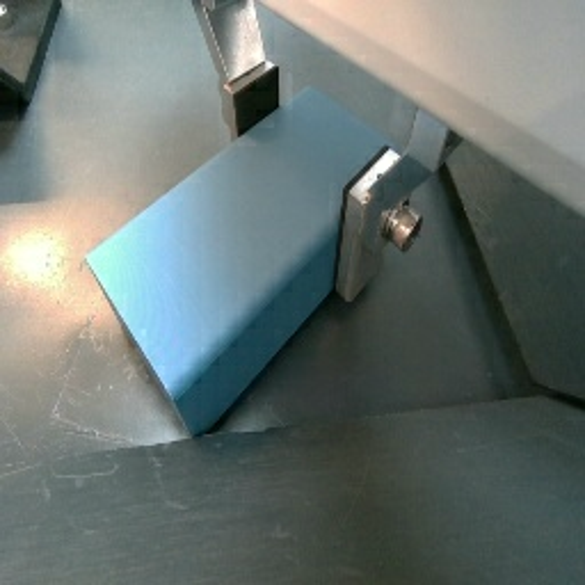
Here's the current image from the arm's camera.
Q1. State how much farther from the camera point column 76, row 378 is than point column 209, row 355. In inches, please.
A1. Point column 76, row 378 is 1.0 inches farther back.

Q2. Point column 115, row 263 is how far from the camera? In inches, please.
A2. 4.5 inches.

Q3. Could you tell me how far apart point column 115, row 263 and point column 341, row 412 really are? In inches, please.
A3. It comes to 3.3 inches.

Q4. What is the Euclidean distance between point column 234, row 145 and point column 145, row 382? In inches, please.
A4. Looks like 2.9 inches.

